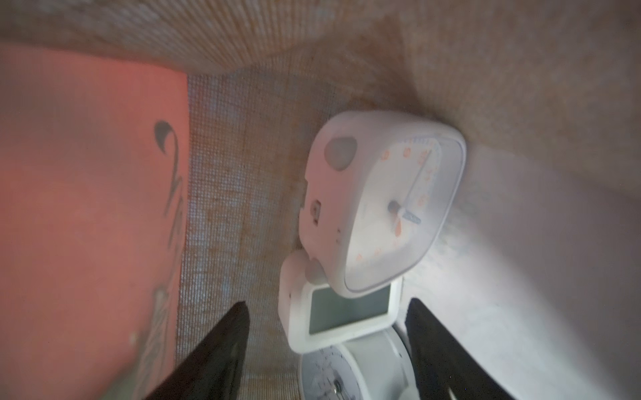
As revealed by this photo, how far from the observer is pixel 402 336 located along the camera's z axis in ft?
0.532

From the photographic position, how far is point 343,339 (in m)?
0.144

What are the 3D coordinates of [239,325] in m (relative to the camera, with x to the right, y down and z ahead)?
(-0.031, 0.048, 0.087)

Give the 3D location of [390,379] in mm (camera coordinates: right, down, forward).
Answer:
(45, 110, 143)

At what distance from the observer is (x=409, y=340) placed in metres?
0.094

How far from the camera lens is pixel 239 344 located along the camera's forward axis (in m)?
0.089

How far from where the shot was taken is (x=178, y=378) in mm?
60

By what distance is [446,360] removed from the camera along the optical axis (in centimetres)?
6.6

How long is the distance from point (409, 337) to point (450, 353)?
0.097 ft

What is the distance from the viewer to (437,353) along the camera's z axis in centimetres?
7.1

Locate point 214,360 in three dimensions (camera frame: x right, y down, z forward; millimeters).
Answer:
(-32, 48, 69)

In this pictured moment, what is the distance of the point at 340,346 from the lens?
0.493 ft

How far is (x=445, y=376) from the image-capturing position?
2.67 inches
